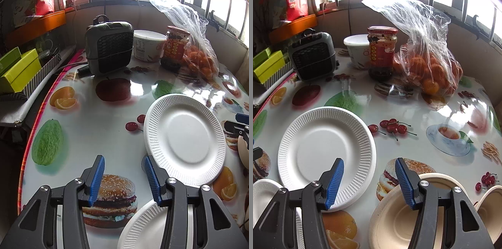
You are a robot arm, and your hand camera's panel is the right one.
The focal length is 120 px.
depth of point x=341, y=124 (cm): 19
deeper of the red-lidded sauce jar seen at x=381, y=52 and point x=396, y=216: red-lidded sauce jar seen at x=381, y=52
nearer of point x=319, y=130 and point x=394, y=76: point x=319, y=130
point x=300, y=129 depth from viewpoint (cm): 18
direct distance point x=319, y=130–the red-lidded sauce jar seen at x=381, y=52 (cm): 20
